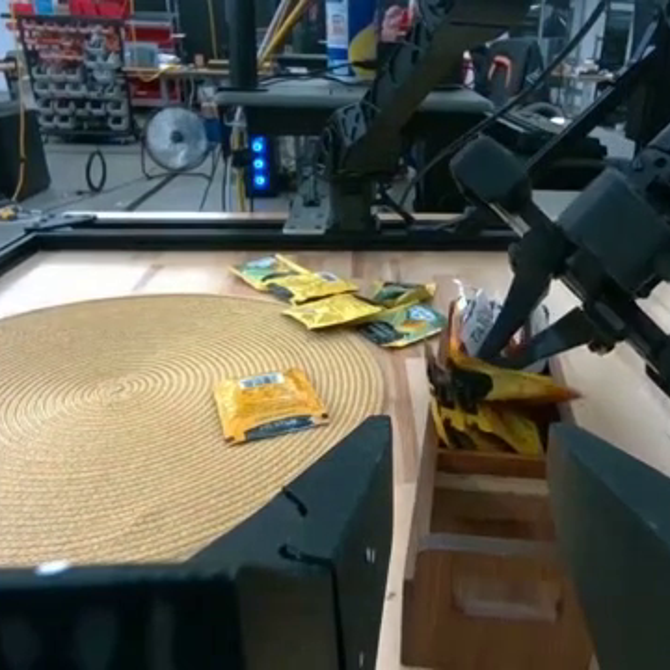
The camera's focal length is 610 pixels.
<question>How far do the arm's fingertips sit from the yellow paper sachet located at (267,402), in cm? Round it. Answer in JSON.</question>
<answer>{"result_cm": 33}</answer>
